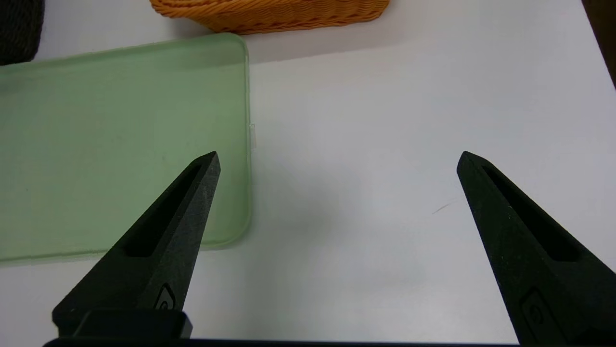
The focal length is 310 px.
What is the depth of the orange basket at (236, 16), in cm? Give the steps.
Actual span ≈ 24.2 cm
Edges: (169, 17), (378, 17)
Span in the image = 378 - 169 = 209 px
Distance from the camera = focal length × actual span / span in the image = 310 × 24.2 / 209 = 35.9 cm
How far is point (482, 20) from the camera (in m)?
0.38
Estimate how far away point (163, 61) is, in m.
0.41
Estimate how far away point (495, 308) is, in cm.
29.2
